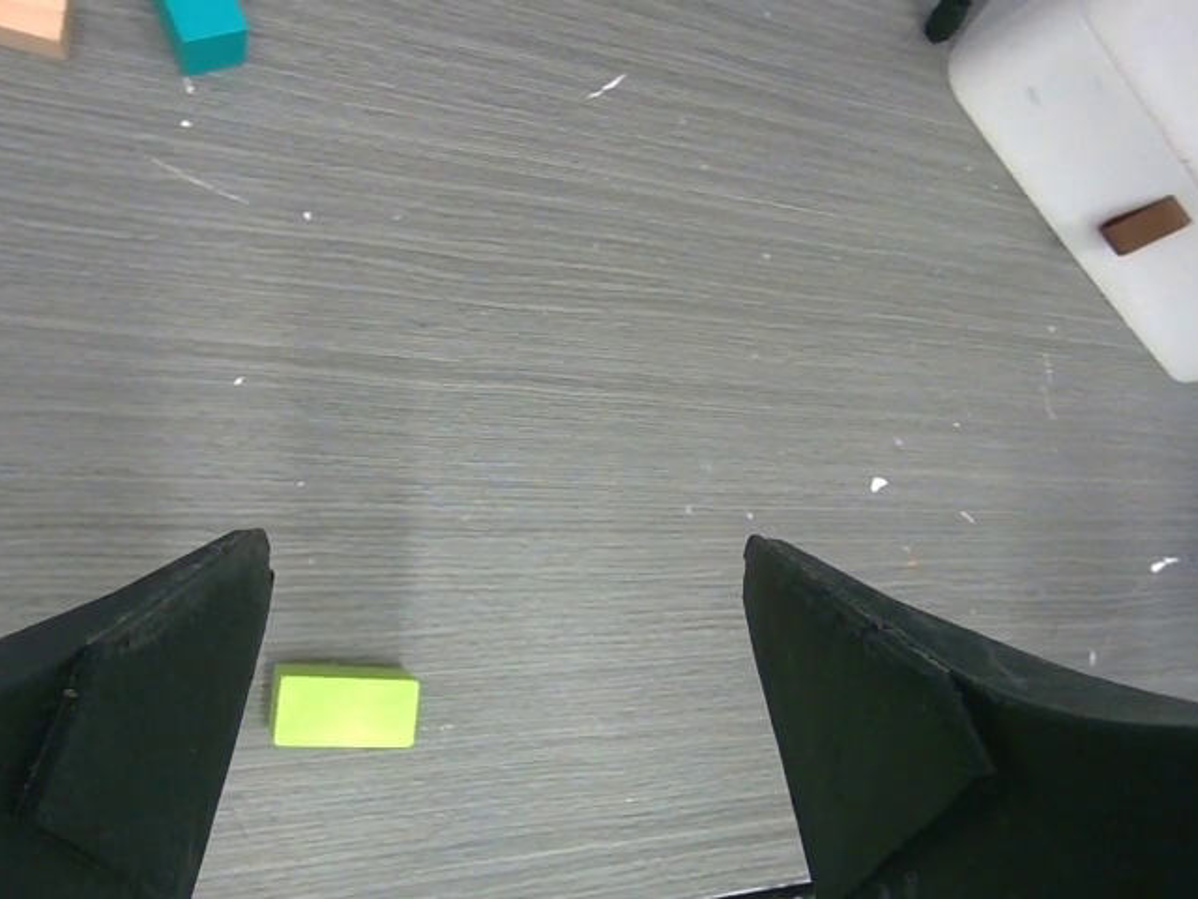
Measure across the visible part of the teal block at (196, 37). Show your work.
Actual span: about 2.7 cm
Edges: (169, 37), (246, 37)
Span in pixels = 246 - 169 = 77 px
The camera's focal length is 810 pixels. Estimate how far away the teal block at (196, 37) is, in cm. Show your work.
Depth = focal length * actual span / span in pixels = 810 * 2.7 / 77 = 28.4 cm
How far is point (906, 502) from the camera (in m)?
0.42
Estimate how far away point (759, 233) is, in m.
0.41
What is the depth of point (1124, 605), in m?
0.48
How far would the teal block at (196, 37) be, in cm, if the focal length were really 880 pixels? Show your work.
Depth = focal length * actual span / span in pixels = 880 * 2.7 / 77 = 30.9 cm
